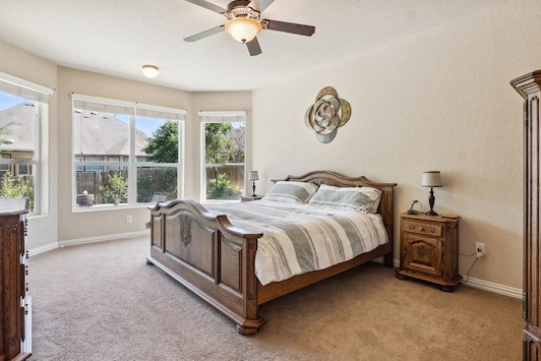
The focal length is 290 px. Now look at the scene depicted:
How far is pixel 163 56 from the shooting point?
3.87 m

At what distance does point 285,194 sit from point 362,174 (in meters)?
1.09

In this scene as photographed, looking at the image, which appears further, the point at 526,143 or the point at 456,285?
the point at 456,285

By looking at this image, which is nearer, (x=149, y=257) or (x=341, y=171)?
(x=149, y=257)

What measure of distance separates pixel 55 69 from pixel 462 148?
5.38m

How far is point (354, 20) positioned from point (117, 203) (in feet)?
14.5

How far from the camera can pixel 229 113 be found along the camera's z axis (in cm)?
560

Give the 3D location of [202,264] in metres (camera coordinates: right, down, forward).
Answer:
(-0.60, 0.74, 2.53)

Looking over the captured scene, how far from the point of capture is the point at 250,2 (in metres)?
2.32

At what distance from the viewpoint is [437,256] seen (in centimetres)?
286

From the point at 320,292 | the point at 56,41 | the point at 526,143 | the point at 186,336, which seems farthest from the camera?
the point at 56,41

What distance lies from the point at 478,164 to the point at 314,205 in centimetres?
177

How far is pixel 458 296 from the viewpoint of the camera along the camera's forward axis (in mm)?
2716

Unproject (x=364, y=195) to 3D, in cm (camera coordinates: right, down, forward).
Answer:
(111, 18, 345)

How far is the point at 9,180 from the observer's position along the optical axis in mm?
3663

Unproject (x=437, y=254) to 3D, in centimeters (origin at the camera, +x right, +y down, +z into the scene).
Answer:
(163, 72, 286)

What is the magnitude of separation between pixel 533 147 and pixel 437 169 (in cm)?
185

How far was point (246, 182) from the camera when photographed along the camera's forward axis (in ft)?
18.6

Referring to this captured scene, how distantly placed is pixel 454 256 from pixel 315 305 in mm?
1536

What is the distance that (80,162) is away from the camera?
457 cm

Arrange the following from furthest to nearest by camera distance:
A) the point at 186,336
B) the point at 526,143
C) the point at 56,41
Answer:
the point at 56,41 → the point at 186,336 → the point at 526,143

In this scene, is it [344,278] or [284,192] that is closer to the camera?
[344,278]

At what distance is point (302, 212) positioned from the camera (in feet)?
10.7
